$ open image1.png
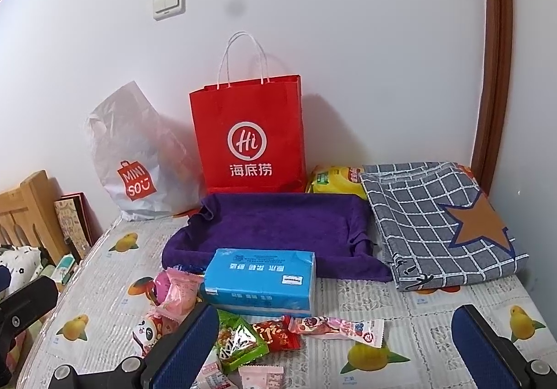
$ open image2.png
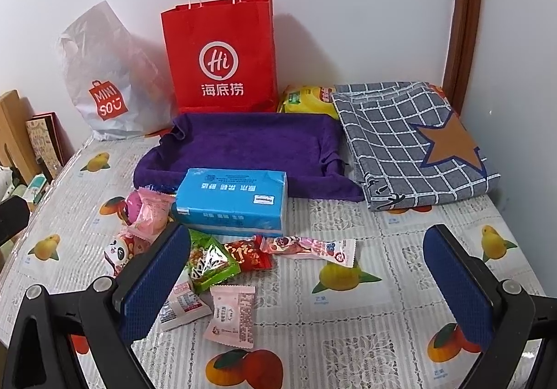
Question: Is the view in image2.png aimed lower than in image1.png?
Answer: Yes

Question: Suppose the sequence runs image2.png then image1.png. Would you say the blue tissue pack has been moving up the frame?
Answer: No

